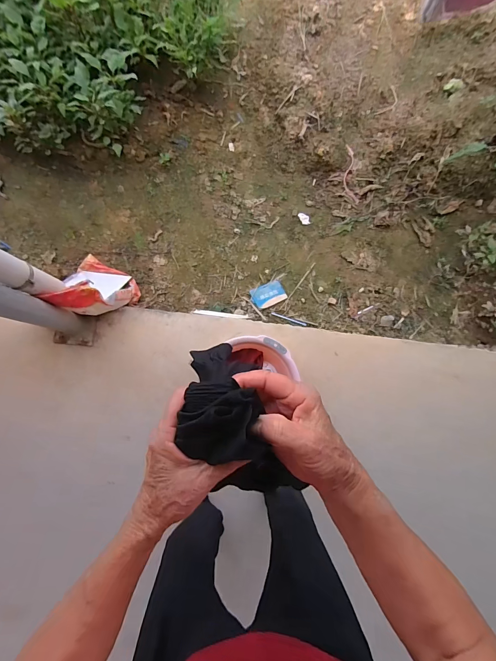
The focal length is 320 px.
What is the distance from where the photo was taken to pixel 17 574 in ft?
3.306

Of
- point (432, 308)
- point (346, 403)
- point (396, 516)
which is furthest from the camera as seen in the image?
point (432, 308)

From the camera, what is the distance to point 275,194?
4.439 feet

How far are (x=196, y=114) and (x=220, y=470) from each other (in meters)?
1.520

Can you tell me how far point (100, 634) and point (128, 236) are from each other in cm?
128.4

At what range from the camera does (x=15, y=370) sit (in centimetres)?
111.6

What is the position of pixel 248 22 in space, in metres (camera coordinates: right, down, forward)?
(0.001, -1.390, 1.451)

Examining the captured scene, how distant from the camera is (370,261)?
1.308 m

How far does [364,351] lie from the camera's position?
1.148 metres

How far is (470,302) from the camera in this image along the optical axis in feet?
4.102

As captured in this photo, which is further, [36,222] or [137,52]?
[36,222]

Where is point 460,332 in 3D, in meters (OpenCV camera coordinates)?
(0.813, 0.008, 1.233)

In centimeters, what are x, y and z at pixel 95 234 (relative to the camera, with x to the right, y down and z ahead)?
(-62.4, -39.1, 131.3)

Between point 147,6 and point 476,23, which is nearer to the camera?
point 147,6

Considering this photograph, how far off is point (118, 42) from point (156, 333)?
1.082 meters

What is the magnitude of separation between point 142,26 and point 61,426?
1.449 meters

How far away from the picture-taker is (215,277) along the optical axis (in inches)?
50.63

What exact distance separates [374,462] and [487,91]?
156.9cm

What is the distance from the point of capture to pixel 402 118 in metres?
1.309

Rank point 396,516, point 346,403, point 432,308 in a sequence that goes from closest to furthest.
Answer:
1. point 396,516
2. point 346,403
3. point 432,308

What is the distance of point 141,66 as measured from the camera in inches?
51.48

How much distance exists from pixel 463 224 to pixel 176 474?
154.0 centimetres

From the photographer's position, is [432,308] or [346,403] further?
[432,308]
